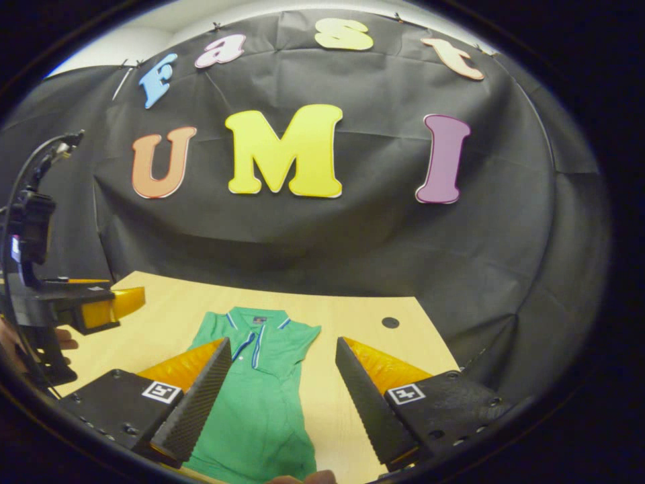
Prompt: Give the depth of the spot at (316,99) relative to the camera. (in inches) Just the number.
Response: 19.5

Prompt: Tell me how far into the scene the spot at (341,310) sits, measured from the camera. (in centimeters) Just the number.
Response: 60.5

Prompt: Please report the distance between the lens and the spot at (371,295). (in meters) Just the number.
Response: 0.707

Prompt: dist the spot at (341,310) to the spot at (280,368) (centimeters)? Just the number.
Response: 28.3

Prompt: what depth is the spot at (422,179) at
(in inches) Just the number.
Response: 21.2

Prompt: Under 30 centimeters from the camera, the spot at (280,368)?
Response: No.

